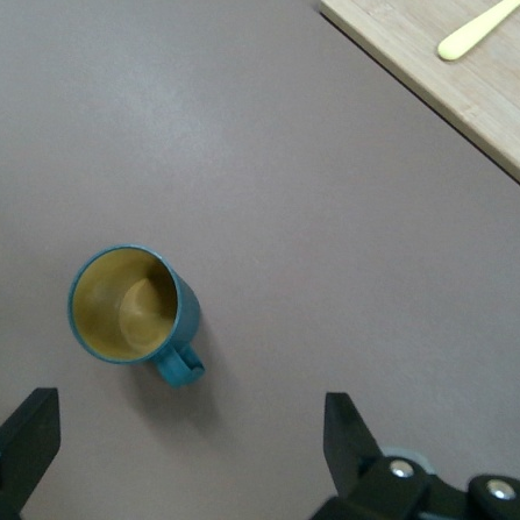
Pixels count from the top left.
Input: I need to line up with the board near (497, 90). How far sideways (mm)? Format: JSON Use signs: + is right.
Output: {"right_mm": 258}
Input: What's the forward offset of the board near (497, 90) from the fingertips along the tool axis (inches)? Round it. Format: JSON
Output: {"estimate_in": 10}
